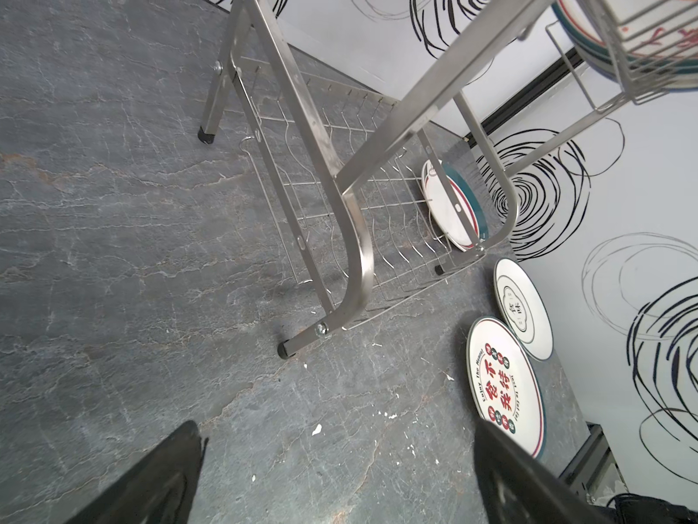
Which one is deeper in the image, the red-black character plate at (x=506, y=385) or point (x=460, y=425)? The red-black character plate at (x=506, y=385) is the farther one.
